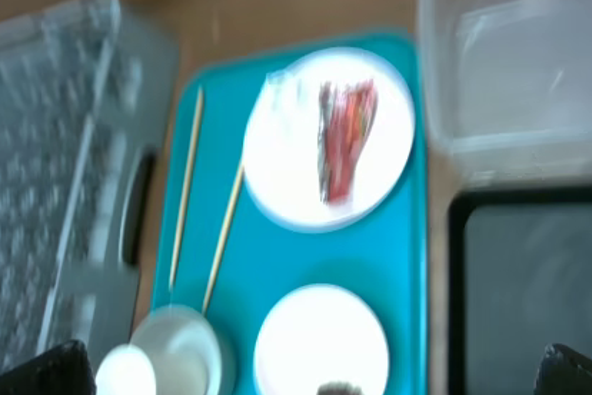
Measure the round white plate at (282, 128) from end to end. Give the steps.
Physical size ≈ 20.2 cm
Endpoints: (287, 225), (369, 52)
Size in the image = √((369 - 287)² + (225 - 52)²) = 191 px
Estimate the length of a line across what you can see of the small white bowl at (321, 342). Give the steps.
Physical size ≈ 11.8 cm
Endpoints: (253, 364), (388, 364)
Size in the image = 388 - 253 = 135 px
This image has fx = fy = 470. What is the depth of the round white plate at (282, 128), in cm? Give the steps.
Distance = focal length · physical size / size in the image = 470 · 20.2 / 191 = 49.7 cm
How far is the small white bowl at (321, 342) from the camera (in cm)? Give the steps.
Distance = focal length · physical size / size in the image = 470 · 11.8 / 135 = 41.1 cm
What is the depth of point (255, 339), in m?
0.468
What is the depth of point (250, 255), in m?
0.495
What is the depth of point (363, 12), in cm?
52.6
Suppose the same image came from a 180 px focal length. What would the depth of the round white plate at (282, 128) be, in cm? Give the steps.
Distance = focal length · physical size / size in the image = 180 · 20.2 / 191 = 19.0 cm
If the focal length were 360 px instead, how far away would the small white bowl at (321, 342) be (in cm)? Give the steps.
Distance = focal length · physical size / size in the image = 360 · 11.8 / 135 = 31.5 cm
